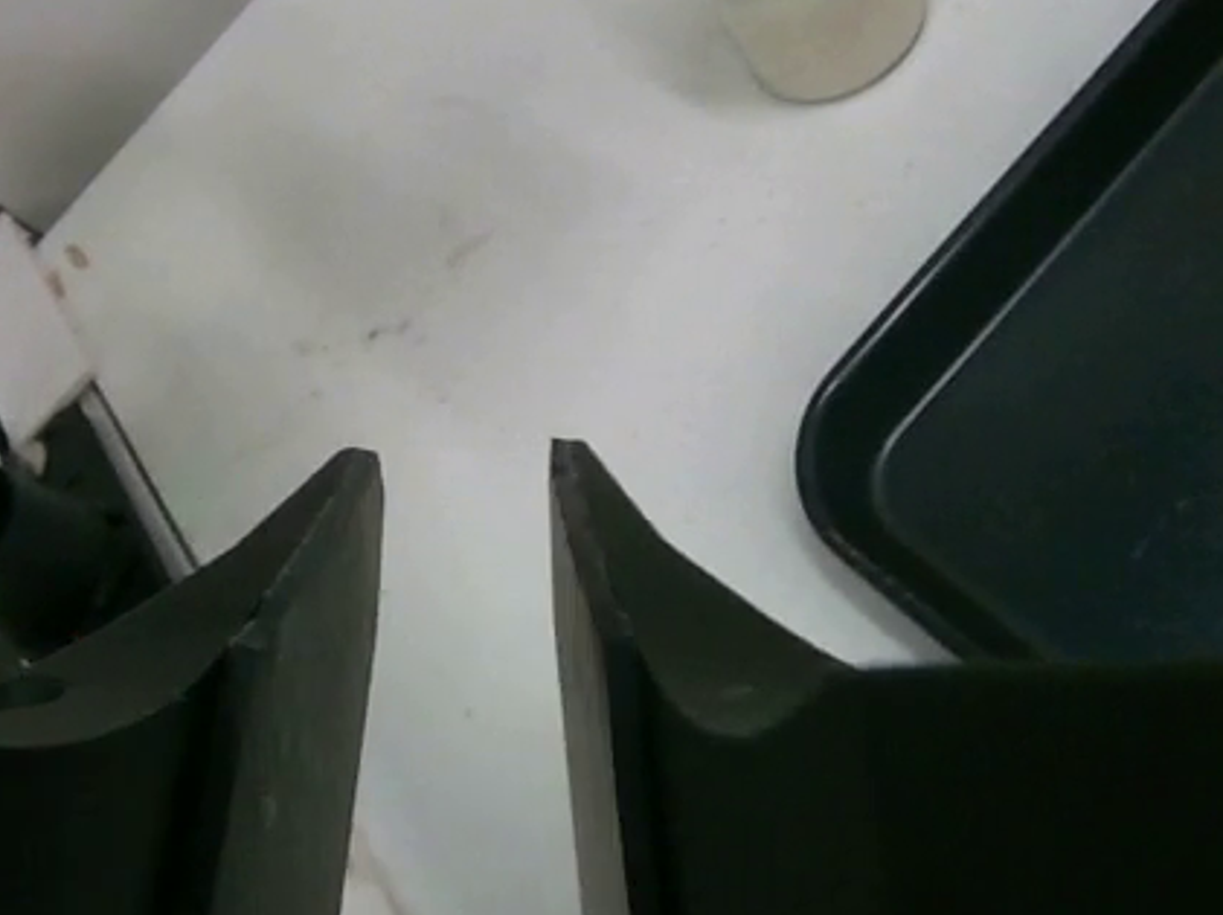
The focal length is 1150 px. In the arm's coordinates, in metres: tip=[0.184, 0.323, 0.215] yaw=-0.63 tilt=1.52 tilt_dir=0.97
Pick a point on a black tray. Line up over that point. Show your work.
Black tray: pixel (1125, 434)
Spot straight below the gripper: (902, 794)
Gap right in the picture ≈ 0.076 m
Gap up in the picture ≈ 0.076 m
Picture right, in the arm's axes = (cos(yaw), sin(yaw)) = (cos(-0.63), sin(-0.63)) = (0.808, -0.589)
Picture up, in the arm's axes = (-sin(yaw), cos(yaw)) = (0.589, 0.808)
Move = gap right × picture right + gap up × picture up = 0.076 × (0.808, -0.589) + 0.076 × (0.589, 0.808) = (0.106, 0.017) m
Goal = tip + move = (0.184, 0.323) + (0.106, 0.017) = (0.290, 0.340) m
Length of the move = √(0.106² + 0.017²) = 0.107 m
Lined up already (within 0.02 m)? 0.107 ≥ 0.02, so no
